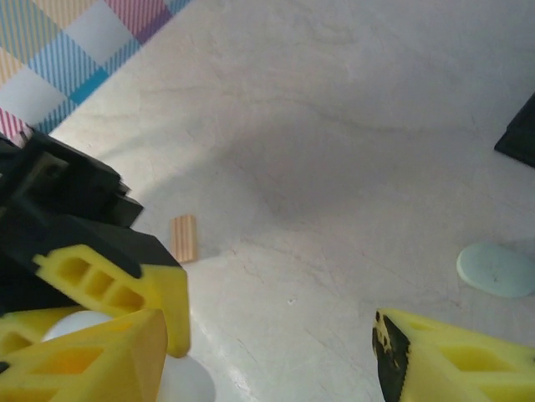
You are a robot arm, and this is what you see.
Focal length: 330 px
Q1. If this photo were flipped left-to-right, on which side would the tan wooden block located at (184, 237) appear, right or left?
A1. right

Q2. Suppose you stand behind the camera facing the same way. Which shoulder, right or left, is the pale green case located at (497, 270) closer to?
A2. right

